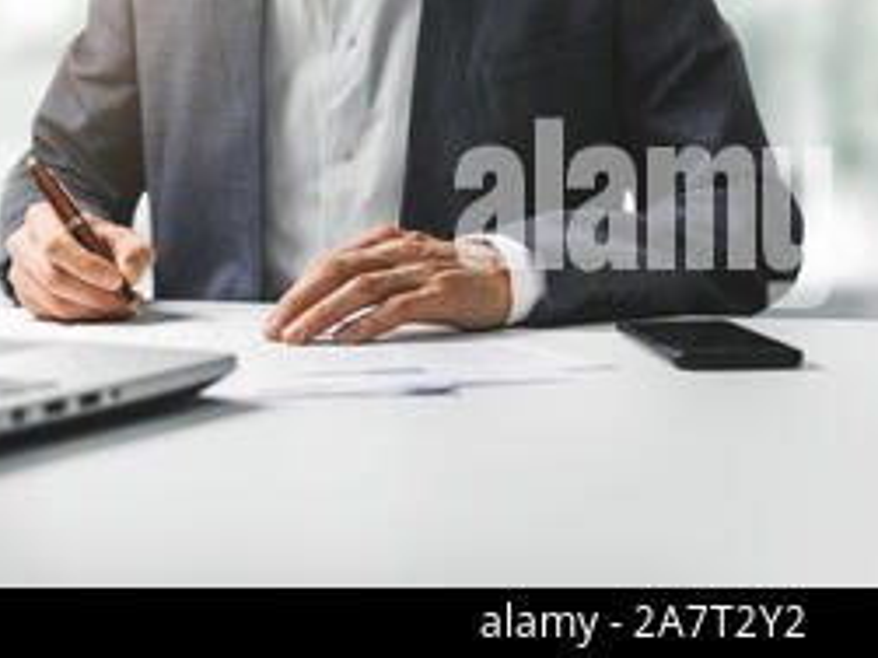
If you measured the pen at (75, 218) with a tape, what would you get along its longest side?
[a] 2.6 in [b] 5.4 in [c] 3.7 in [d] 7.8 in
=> [b]
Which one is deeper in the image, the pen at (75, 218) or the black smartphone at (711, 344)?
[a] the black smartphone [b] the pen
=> [b]
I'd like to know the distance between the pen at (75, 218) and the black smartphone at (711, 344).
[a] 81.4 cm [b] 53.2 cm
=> [b]
